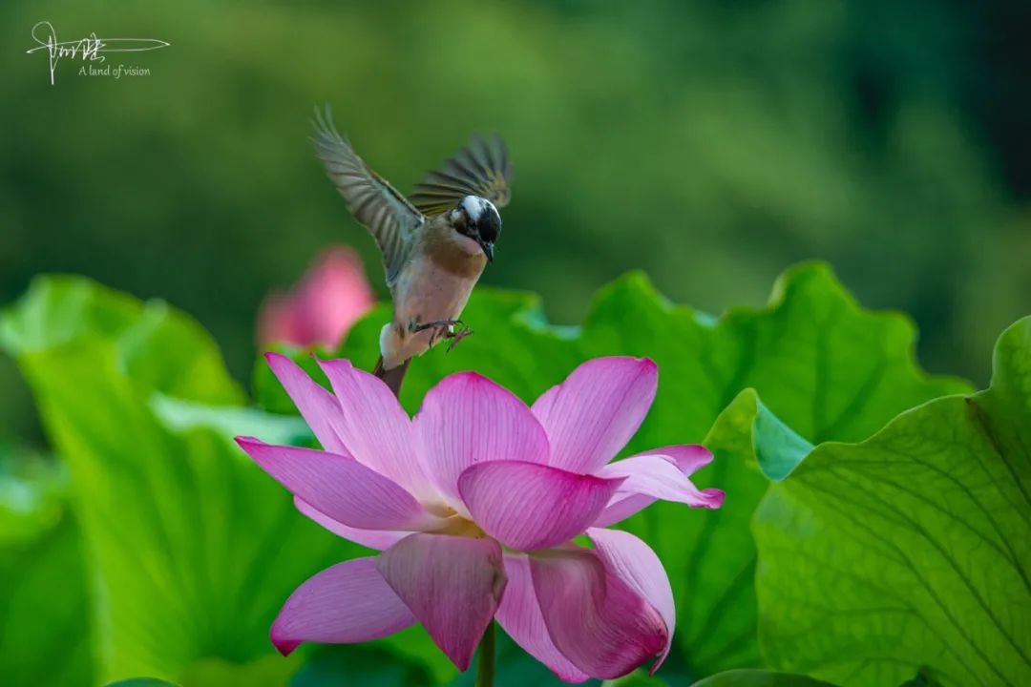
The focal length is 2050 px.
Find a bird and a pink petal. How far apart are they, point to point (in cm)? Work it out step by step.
Bird: pixel (423, 237), depth ≈ 131.3 cm
Pink petal: pixel (339, 487), depth ≈ 107.4 cm
Offset across the image ≈ 14.7 cm
Depth offset = 131.3 - 107.4 = 23.9 cm
Straight-line distance = √(offset across the image² + depth offset²) = √(14.7² + 23.9²) = 28.1 cm
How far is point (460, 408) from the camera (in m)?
1.079
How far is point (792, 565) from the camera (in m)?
1.296
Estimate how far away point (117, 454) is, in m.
1.944
